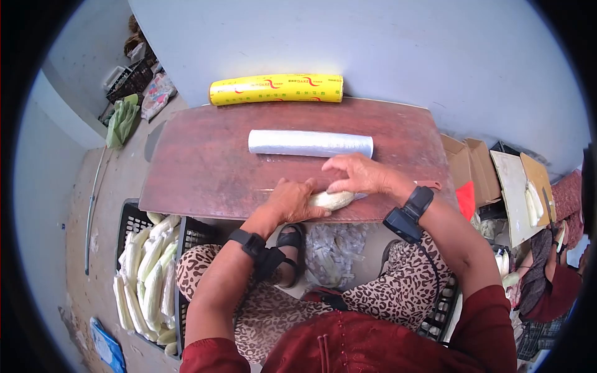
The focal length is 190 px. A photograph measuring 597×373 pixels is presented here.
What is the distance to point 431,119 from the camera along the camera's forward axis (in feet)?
1.727

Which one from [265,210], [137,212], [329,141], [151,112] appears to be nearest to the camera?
[265,210]

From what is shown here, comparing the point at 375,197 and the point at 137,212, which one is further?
the point at 137,212

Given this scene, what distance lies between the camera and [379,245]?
667 mm

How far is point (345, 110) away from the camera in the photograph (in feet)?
1.758

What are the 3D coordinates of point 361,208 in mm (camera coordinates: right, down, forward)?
(131, 39, 432)

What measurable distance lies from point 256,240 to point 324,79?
1.486 feet

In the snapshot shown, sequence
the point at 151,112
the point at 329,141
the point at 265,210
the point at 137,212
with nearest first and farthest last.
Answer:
the point at 265,210, the point at 329,141, the point at 137,212, the point at 151,112

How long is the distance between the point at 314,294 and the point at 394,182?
15.74 inches

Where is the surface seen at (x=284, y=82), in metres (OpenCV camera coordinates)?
(-0.060, -0.309, 0.475)

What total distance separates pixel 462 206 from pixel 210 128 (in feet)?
2.784

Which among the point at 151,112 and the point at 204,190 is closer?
the point at 204,190

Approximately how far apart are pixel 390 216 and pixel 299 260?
17.42 inches

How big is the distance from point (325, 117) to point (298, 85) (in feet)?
0.404

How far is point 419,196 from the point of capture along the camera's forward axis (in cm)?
26.4

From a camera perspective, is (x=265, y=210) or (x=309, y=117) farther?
(x=309, y=117)

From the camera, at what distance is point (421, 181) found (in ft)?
1.467

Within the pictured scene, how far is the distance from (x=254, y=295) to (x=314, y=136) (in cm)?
36.7

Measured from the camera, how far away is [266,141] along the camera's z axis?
0.436 m

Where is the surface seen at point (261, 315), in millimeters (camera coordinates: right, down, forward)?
(-87, 242, 310)

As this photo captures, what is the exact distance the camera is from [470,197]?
458 millimetres

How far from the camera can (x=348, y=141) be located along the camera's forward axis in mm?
428

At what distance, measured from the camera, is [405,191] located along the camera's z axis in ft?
0.941
